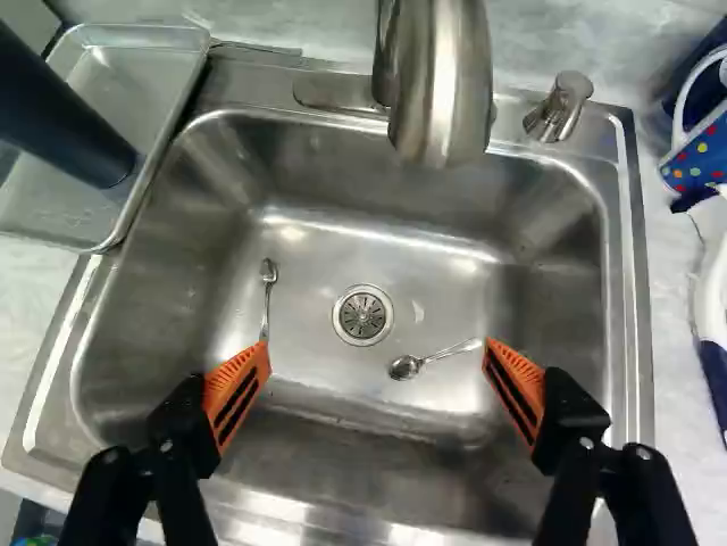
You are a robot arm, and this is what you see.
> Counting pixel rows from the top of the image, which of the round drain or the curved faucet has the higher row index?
the round drain
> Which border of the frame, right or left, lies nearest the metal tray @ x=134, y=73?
left
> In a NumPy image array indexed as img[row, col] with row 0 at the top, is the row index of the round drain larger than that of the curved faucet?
yes
